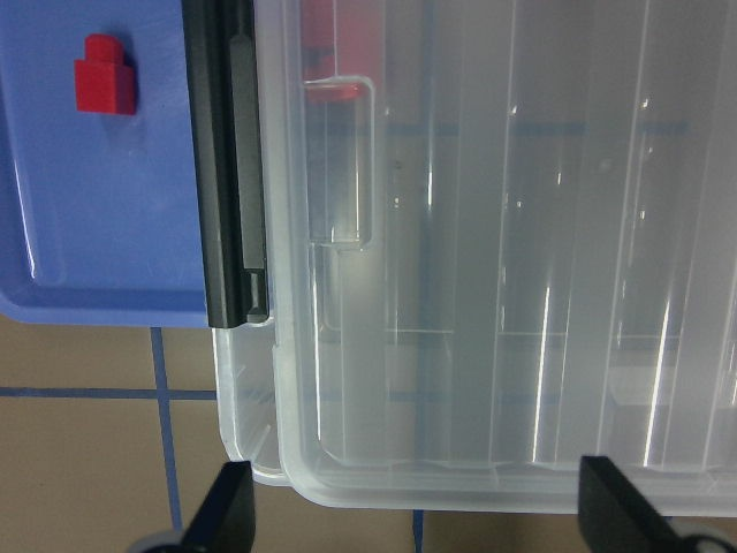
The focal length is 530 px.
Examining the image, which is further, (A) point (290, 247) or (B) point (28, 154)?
(B) point (28, 154)

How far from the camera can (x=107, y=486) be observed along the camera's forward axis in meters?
0.526

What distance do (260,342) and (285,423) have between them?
0.052 meters

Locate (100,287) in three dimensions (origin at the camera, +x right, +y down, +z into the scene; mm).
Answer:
(-238, 8, 469)

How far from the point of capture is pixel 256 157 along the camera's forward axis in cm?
27.3

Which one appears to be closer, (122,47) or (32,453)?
(122,47)

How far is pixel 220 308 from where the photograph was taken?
28.4 centimetres

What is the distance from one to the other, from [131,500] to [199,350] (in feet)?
0.596

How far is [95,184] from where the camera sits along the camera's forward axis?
0.446 m

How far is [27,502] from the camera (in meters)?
0.534

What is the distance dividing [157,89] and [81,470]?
37.1 centimetres

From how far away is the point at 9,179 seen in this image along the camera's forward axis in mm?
441

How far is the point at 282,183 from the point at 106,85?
21.6 cm

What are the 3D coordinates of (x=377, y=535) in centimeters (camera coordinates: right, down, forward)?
(0.6, 25.4, 52.9)

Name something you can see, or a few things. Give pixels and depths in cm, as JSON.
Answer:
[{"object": "block", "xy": [105, 78], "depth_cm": 39.7}]

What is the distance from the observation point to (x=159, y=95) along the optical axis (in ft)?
1.400

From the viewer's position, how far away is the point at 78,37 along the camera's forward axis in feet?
1.371

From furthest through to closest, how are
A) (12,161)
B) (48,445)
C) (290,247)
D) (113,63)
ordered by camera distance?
(48,445) → (12,161) → (113,63) → (290,247)
